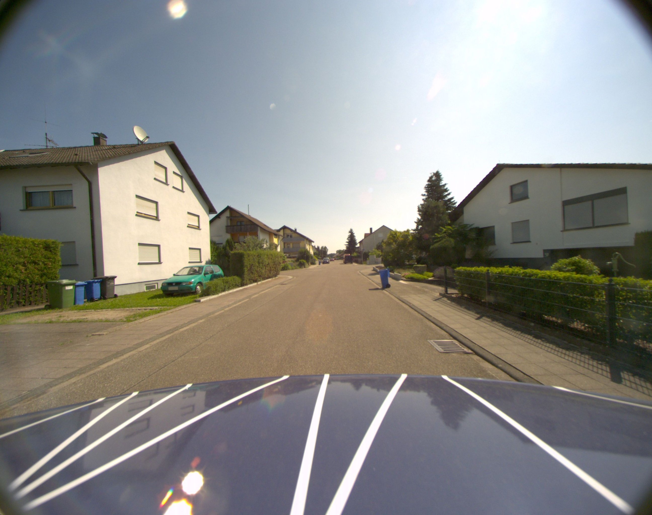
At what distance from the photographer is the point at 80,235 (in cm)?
1117

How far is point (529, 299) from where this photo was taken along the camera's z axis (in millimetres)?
4757

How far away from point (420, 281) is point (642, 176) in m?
9.88

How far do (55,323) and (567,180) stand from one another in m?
22.7

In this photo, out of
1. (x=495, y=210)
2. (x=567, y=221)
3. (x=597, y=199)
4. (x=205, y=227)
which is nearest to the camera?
(x=597, y=199)

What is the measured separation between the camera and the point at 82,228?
11169 mm

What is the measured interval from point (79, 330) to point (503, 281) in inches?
429

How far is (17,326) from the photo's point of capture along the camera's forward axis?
6.83 metres

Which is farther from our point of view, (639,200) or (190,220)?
(190,220)

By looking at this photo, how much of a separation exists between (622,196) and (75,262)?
25.9m

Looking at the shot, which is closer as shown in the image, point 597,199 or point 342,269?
point 597,199

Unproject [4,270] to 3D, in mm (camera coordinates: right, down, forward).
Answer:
(-11512, 372, 8165)

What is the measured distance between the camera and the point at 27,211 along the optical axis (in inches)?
447

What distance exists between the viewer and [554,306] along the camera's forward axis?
13.7 feet

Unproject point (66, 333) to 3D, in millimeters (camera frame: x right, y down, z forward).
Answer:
(-6561, 1849, 5751)

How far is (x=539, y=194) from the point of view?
13769 millimetres

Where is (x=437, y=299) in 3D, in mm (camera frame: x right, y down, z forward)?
(3910, 1383, 8105)

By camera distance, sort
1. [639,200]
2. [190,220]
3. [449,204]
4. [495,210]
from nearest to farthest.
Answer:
1. [639,200]
2. [495,210]
3. [190,220]
4. [449,204]

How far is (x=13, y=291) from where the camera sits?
8.42 meters

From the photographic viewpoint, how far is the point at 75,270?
36.8 ft

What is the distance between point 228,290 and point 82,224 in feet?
25.5

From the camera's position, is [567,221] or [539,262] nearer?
[567,221]

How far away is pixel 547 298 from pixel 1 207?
2160 cm
